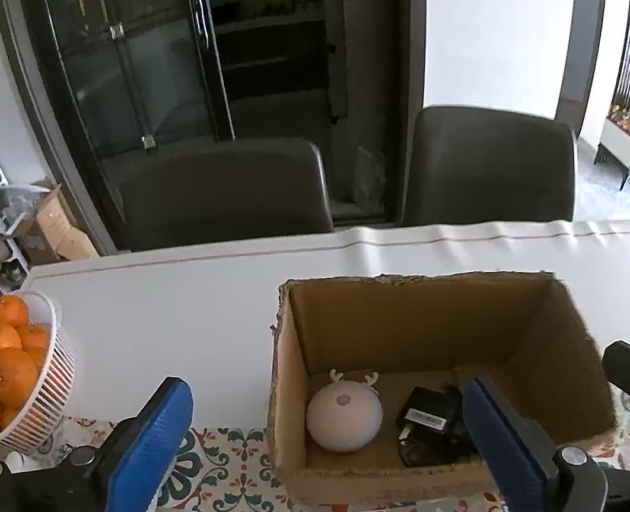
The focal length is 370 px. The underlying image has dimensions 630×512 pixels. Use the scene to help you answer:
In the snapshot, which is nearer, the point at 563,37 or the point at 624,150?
the point at 563,37

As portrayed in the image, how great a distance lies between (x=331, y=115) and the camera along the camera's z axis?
4.909 feet

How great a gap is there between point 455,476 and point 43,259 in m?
1.85

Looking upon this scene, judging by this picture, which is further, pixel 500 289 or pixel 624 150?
pixel 624 150

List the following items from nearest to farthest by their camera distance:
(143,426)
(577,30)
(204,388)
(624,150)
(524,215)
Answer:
(143,426), (204,388), (524,215), (624,150), (577,30)

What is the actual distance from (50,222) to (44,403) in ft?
4.52

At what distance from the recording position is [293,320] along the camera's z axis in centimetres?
29.2

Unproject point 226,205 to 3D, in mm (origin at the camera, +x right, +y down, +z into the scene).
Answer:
(-144, -83, 582)

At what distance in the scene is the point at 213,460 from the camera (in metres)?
0.32

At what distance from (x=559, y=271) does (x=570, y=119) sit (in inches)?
123.23

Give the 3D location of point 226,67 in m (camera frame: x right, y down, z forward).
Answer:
(-0.761, -1.629, 2.780)

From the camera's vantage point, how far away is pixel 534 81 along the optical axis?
1.11 metres

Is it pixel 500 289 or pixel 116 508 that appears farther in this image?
pixel 500 289

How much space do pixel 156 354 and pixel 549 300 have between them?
0.44 metres

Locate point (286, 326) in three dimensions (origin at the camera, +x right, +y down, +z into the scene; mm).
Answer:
(-21, 51, 265)

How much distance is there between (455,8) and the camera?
953 millimetres

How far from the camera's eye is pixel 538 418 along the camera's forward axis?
0.899 ft

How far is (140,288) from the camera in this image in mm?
509

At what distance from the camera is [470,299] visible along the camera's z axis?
11.08 inches

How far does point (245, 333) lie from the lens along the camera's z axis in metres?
0.44

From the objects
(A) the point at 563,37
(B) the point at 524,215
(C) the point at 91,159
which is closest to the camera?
(B) the point at 524,215

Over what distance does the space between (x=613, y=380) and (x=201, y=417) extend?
14.68 inches

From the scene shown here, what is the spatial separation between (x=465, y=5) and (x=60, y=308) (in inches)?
54.41
